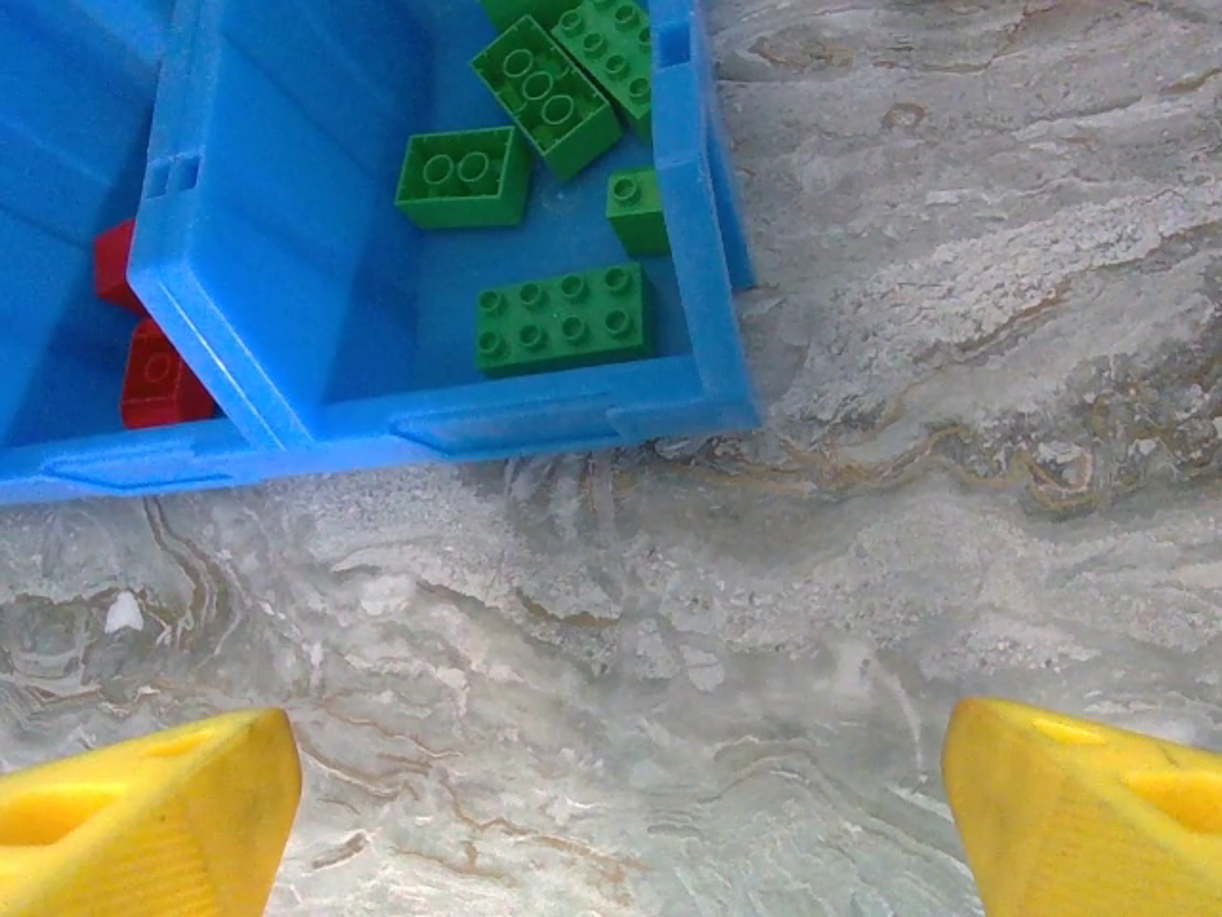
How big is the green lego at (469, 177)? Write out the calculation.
Physical size ~ 5.4 cm
Endpoints: (400, 181), (530, 175)
Size in pixels = sqrt((530 - 400)**2 + (181 - 175)**2) = 130 px
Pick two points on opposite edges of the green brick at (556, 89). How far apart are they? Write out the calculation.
Physical size ~ 3.2 cm
Endpoints: (515, 122), (580, 71)
Size in pixels = sqrt((580 - 515)**2 + (122 - 71)**2) = 83 px
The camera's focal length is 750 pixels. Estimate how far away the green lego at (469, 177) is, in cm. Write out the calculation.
Depth = focal length * physical size / size in pixels = 750 * 5.4 / 130 = 31.2 cm
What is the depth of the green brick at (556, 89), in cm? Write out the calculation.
Depth = focal length * physical size / size in pixels = 750 * 3.2 / 83 = 28.9 cm
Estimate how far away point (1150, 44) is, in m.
0.247
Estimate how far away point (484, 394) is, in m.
0.227
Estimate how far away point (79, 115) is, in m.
0.347
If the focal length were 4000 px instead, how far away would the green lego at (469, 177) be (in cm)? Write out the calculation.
Depth = focal length * physical size / size in pixels = 4000 * 5.4 / 130 = 166.2 cm
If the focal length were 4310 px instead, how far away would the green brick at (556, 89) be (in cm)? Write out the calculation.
Depth = focal length * physical size / size in pixels = 4310 * 3.2 / 83 = 166.2 cm
